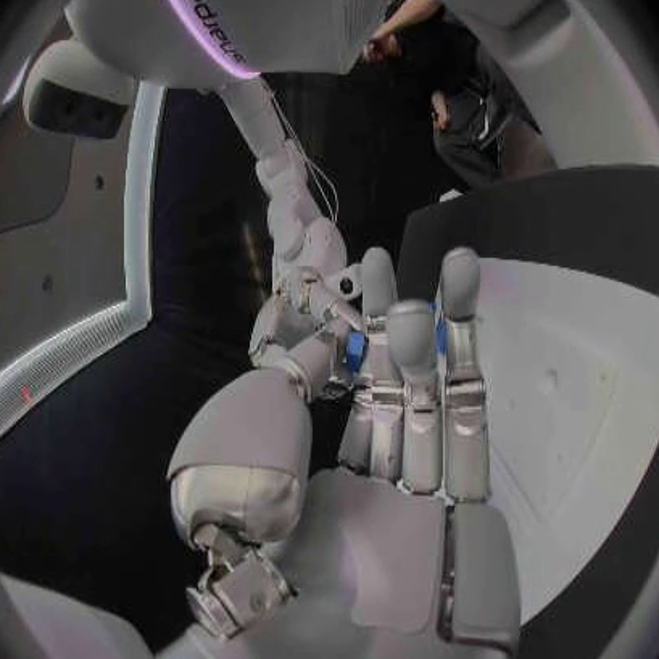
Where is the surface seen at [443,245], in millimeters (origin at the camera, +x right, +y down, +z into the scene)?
(231, -138, 395)

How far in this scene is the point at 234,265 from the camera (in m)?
1.238

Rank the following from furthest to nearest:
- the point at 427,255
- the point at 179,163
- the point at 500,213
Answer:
the point at 179,163 > the point at 427,255 > the point at 500,213

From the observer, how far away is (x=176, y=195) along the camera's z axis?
1.035 m

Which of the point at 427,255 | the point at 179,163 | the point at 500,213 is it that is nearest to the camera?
the point at 500,213

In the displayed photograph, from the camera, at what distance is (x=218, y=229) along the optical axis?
115.1cm

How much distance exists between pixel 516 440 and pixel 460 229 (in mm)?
298

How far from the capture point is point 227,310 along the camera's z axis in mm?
1336

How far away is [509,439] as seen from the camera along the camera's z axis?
161 millimetres

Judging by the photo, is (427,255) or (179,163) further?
(179,163)

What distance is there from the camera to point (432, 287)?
0.426 meters

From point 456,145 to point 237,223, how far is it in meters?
1.203

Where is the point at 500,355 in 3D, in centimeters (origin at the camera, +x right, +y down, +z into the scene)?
(19.6, 2.1, 20.3)

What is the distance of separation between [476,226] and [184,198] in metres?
1.429

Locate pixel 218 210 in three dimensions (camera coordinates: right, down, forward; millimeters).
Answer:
(-644, -565, 1107)

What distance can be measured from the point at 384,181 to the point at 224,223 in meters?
0.899

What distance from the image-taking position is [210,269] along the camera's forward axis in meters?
1.238

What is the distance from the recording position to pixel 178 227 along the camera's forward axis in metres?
1.111

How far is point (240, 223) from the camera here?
1.144 meters

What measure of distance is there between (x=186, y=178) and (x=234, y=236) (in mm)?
433

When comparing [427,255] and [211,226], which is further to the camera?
[211,226]

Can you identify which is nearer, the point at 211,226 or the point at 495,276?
the point at 495,276

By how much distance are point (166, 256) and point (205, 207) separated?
39.6 cm
